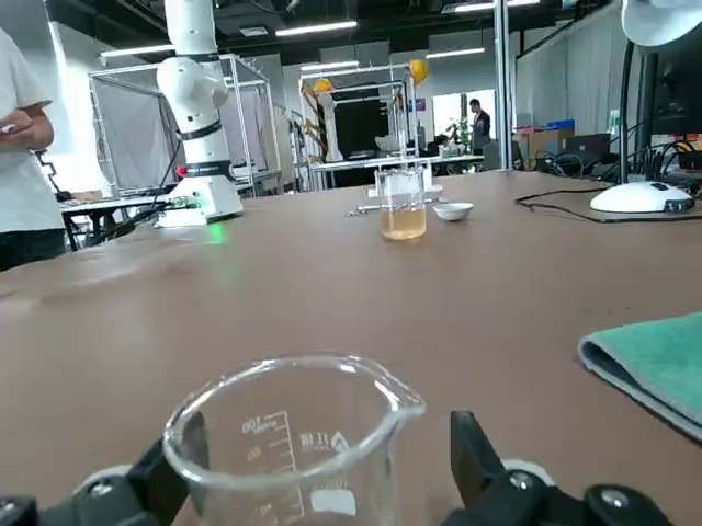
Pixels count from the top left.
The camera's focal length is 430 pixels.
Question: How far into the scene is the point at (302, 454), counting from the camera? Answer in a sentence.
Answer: In this image, the depth of the point at (302, 454) is roughly 0.174 m.

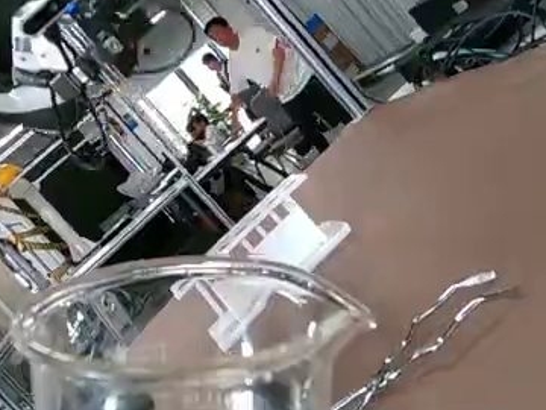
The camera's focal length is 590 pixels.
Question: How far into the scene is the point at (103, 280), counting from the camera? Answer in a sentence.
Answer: In this image, the depth of the point at (103, 280) is roughly 0.167 m.

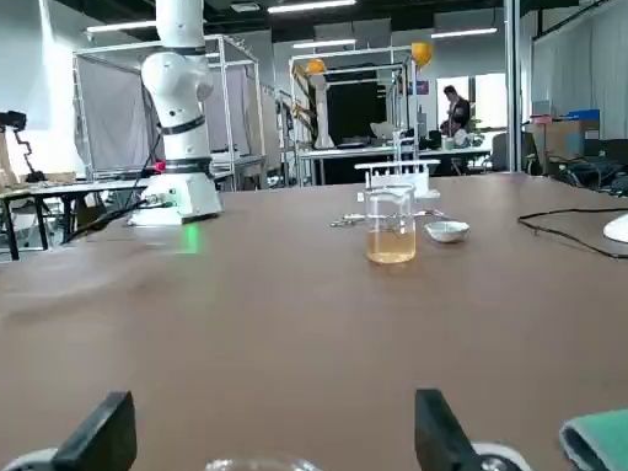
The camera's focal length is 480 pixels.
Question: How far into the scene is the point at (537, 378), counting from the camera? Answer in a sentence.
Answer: In this image, the depth of the point at (537, 378) is roughly 0.340 m.

